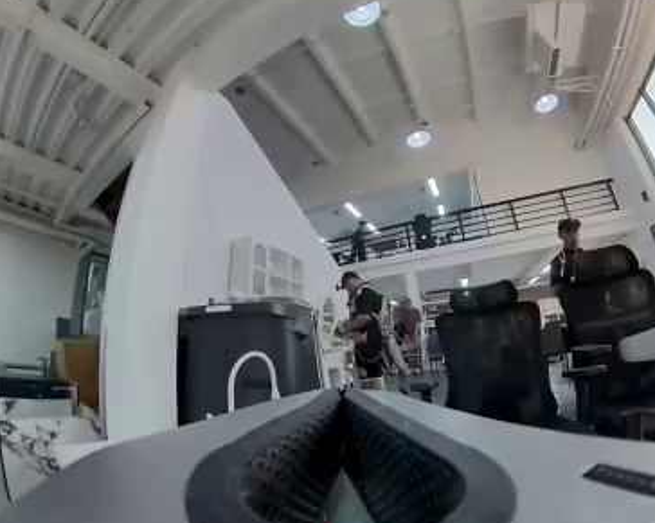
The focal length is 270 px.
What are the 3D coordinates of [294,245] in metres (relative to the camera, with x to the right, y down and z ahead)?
(-0.471, -0.229, 3.791)

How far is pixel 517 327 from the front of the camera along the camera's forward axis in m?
1.13

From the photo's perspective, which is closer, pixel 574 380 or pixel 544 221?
pixel 574 380

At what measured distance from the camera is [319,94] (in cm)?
583.3

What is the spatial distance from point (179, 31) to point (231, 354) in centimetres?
187.0

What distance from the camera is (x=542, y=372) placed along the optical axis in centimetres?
94.9

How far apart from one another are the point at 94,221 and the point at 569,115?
10.15 meters

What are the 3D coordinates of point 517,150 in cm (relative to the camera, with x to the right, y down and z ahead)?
(485.5, -286.7, 575.3)

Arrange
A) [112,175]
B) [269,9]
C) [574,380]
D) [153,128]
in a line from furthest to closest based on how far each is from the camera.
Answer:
[112,175]
[153,128]
[269,9]
[574,380]

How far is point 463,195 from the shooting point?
6.45 metres

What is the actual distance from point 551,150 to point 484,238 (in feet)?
10.21

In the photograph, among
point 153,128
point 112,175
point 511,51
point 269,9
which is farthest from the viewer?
point 511,51

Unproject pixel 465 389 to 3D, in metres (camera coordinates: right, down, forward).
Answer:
(0.632, 0.596, 1.102)

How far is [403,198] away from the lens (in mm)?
7098

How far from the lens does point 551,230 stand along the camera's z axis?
507.1 cm

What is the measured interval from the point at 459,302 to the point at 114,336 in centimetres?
167.8

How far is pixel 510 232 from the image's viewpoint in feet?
17.98

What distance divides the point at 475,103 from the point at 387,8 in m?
3.58

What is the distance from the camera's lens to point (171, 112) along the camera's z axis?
124.2 centimetres

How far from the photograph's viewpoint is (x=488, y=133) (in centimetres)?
607.2

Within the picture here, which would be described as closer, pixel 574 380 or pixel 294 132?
pixel 574 380

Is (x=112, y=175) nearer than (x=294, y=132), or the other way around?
(x=112, y=175)

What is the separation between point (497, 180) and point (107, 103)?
24.383 ft
